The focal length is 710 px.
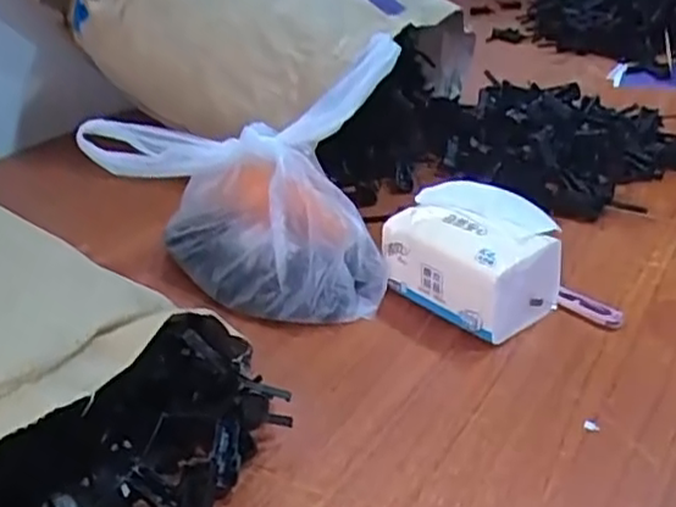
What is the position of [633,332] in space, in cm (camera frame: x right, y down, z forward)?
(24.2, 6.4, 58.2)

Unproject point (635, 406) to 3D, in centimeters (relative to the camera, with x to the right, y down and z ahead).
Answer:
(21.4, 11.0, 51.4)

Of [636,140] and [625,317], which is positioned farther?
[636,140]

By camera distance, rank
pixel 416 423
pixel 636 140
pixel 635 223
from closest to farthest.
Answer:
pixel 416 423
pixel 635 223
pixel 636 140

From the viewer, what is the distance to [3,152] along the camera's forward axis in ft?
3.35

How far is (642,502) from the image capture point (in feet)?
1.45

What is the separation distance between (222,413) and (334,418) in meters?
0.08

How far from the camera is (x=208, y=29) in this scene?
0.80 meters

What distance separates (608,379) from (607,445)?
0.07 m

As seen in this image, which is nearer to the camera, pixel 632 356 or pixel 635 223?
pixel 632 356

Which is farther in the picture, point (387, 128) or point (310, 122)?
point (387, 128)

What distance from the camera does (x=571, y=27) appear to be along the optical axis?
1.41 meters

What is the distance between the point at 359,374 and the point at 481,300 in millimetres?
112

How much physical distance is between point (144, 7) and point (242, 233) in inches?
13.13

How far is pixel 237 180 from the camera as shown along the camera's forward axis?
2.214 ft

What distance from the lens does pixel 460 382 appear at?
548mm

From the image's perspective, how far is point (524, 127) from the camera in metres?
0.81

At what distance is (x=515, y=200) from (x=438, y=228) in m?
0.08

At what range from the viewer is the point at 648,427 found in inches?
19.59

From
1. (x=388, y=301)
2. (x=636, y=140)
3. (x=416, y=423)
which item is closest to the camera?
(x=416, y=423)

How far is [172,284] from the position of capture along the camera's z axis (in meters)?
0.69

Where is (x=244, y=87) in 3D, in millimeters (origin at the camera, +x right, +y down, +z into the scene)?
(-104, -186, 794)

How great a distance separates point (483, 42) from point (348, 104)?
3.024 feet
